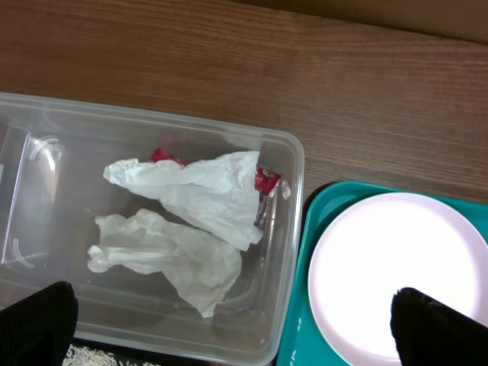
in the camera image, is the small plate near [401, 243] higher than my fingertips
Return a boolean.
True.
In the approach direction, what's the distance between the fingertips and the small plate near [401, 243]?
21.1 cm.
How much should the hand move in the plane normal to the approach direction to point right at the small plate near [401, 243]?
17.3 cm right, then 13.5 cm down.
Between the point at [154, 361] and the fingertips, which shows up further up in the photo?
The fingertips.
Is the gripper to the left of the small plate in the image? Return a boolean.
True
